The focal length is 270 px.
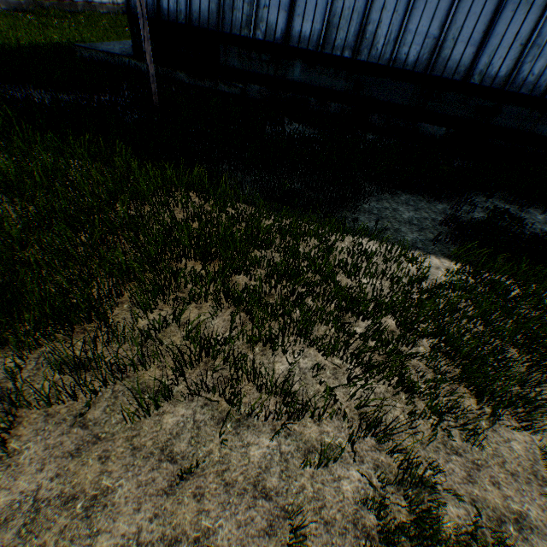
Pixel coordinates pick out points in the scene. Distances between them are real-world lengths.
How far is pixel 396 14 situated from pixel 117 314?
13665mm

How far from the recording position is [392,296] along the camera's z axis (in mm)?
4648

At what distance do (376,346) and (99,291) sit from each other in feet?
12.8

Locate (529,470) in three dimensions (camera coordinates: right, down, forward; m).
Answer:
(2.92, 2.25, 3.12)

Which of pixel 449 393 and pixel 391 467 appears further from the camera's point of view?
pixel 449 393

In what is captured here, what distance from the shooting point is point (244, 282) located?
417cm

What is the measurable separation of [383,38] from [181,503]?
14.6 meters

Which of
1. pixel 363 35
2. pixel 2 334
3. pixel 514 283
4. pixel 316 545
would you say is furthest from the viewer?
pixel 363 35

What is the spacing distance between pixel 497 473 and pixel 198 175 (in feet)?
21.7

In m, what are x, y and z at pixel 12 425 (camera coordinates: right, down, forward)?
(-2.58, 1.50, 2.70)

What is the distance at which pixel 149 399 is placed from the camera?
286 cm

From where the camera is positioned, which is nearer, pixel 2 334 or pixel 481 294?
pixel 2 334

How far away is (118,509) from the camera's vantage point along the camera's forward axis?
2441 millimetres

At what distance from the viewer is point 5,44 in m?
12.7

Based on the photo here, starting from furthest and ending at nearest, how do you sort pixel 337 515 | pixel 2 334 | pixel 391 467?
pixel 2 334 > pixel 391 467 > pixel 337 515

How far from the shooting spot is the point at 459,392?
3.39 metres

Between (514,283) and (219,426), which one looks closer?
(219,426)

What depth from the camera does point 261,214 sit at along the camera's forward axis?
20.0 feet

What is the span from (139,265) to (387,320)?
3977 millimetres

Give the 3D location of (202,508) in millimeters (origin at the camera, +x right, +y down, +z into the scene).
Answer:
(-657, 2169, 2520)

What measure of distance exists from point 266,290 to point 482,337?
3.59 meters

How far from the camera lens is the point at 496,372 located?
3.65 metres

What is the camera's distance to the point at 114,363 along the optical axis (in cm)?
316
